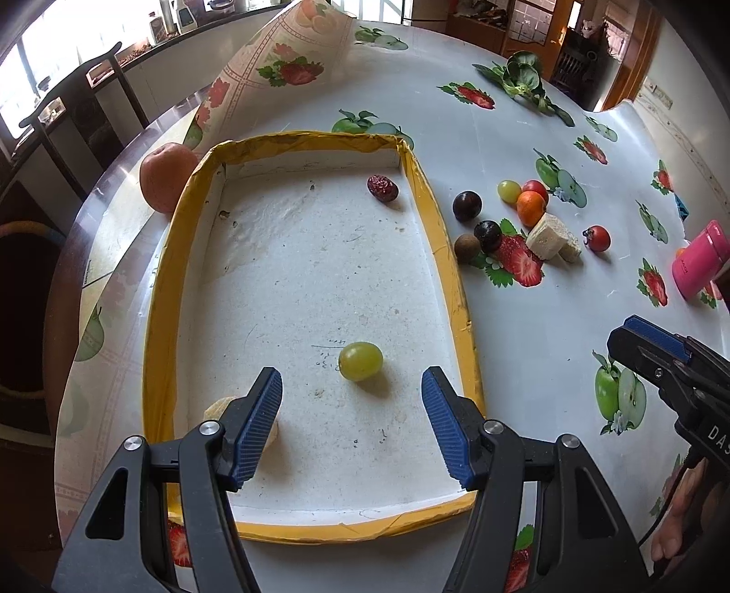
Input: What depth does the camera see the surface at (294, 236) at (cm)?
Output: The camera is 22.3 cm from the surface at (294, 236).
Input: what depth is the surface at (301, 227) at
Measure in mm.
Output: Looks like 227 mm.
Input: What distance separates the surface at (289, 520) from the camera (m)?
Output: It's 0.120 m away.
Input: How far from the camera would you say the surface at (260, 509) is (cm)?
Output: 13.4 cm.
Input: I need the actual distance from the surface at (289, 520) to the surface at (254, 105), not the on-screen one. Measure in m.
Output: 0.422 m
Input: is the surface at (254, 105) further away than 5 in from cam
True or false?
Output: True.
